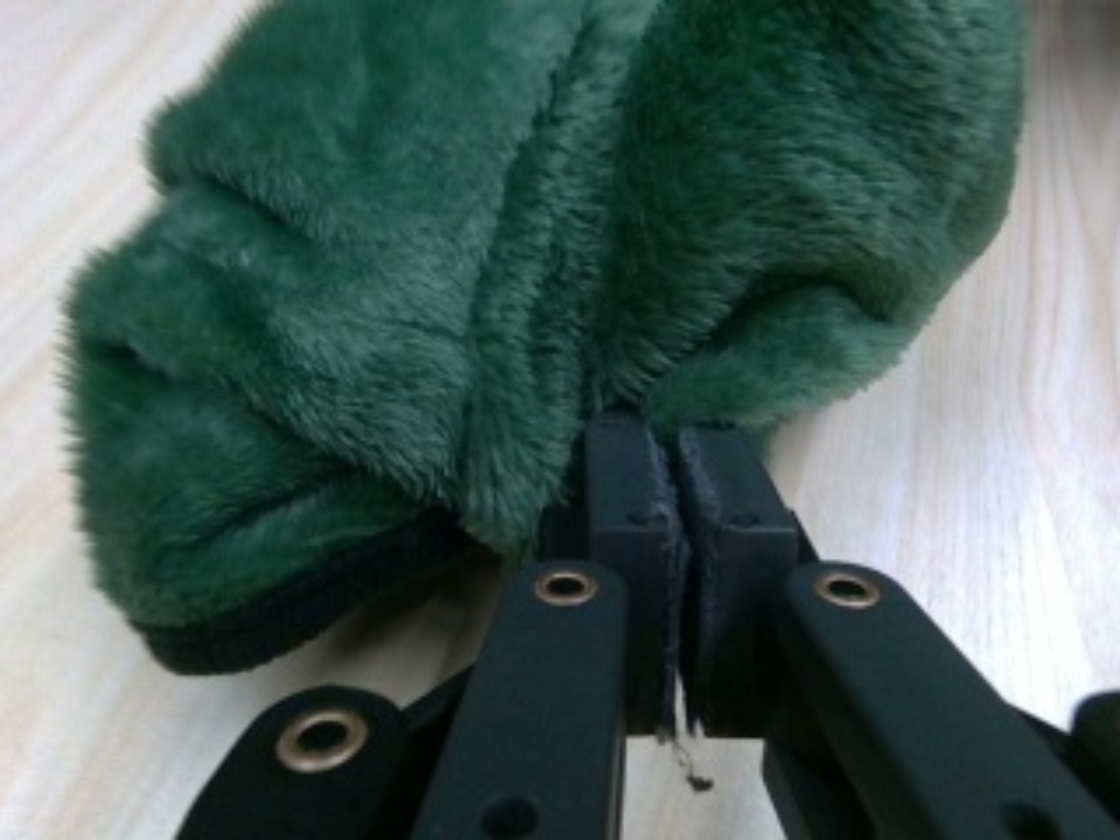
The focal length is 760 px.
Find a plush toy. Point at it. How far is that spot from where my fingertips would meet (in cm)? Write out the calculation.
Where the fingertips would meet: at (656, 470), depth ≈ 11.4 cm
Plush toy: at (533, 211), depth ≈ 9.6 cm
Ahead = object depth - fingertip depth = 9.6 - 11.4 = -1.8 cm
Right of the fingertips ≈ -1.7 cm
Down from the fingertips ≈ -3.4 cm
Distance = √(ahead² + right² + down²) = √((-1.8)² + (-1.7)² + (-3.4)²) = 4.2 cm
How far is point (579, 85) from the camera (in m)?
0.095
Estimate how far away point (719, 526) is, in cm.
7.7
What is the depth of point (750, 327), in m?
0.097
